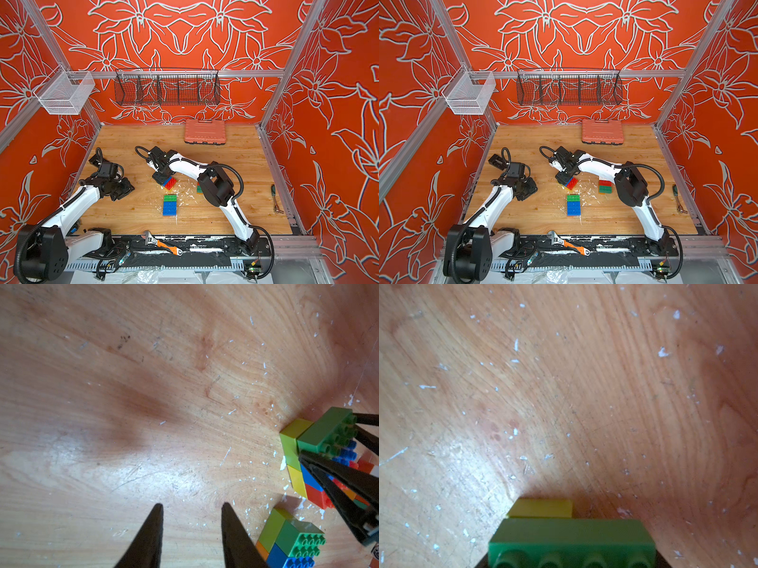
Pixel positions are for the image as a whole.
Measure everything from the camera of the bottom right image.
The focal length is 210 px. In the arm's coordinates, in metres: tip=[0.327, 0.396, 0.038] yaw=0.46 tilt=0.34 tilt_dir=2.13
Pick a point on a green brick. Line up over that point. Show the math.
Green brick: pixel (570, 567)
Where the gripper would land: (574, 559)
Error right in the picture ≈ 0.000 m
Error up in the picture ≈ 0.012 m (measured parallel to the ground, though from here the point appears below the landing spot)
Picture right, in the arm's axes = (cos(yaw), sin(yaw)) = (cos(0.46), sin(0.46)) = (0.896, 0.444)
Picture up, in the arm's axes = (-sin(yaw), cos(yaw)) = (-0.444, 0.896)
Move = error right · picture right + error up · picture up = 0.000 · (0.896, 0.444) + 0.012 · (-0.444, 0.896) = (-0.005, 0.011) m
New position = tip + move = (0.327, 0.396) + (-0.005, 0.011) = (0.322, 0.407) m
Length of the move = √((-0.005)² + 0.011²) = 0.012 m
Lined up already (within 0.02 m)? 0.012 < 0.02, so yes
